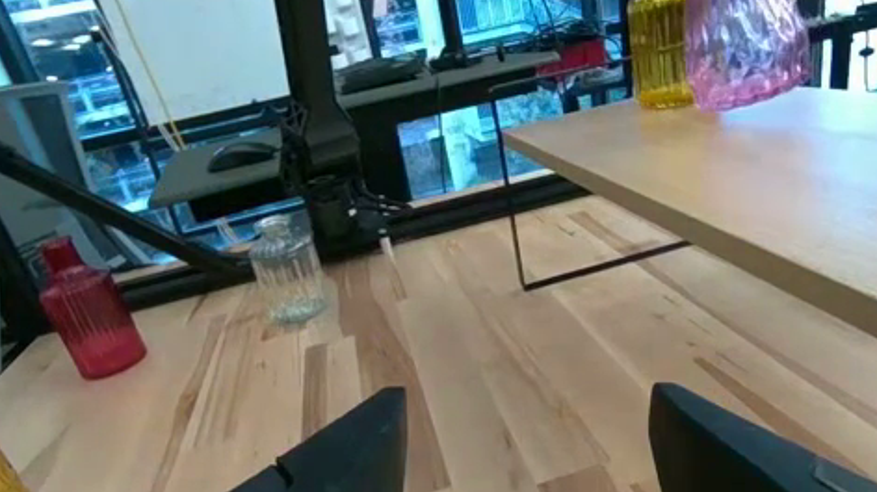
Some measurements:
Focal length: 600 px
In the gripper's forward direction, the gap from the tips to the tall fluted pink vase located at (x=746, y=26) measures 27.3 cm.
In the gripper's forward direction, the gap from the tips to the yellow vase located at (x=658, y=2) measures 36.8 cm.
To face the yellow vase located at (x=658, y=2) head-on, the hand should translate 11.7 cm to the right and 10.7 cm up.
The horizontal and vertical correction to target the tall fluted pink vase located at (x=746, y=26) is 14.1 cm to the right and 8.5 cm up.
